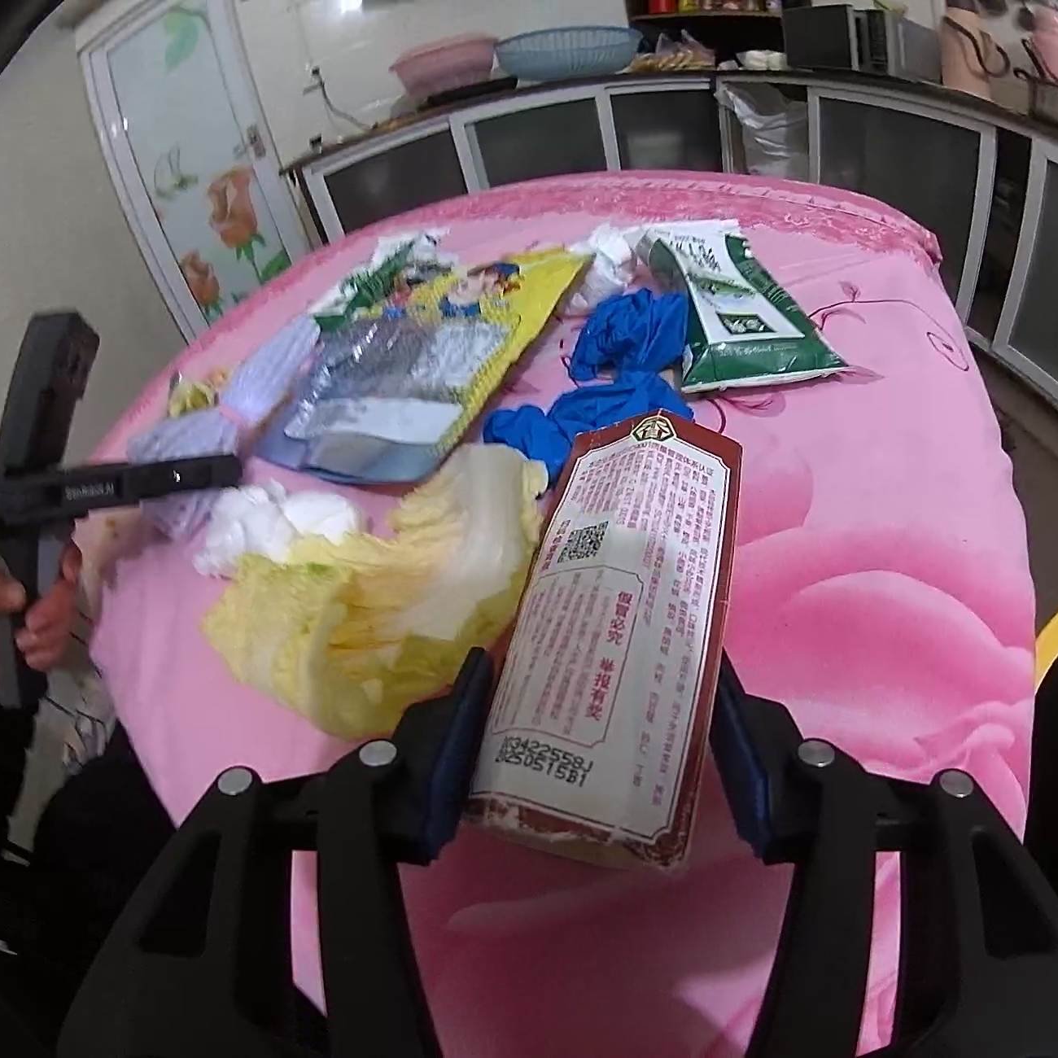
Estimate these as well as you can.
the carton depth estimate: 4in
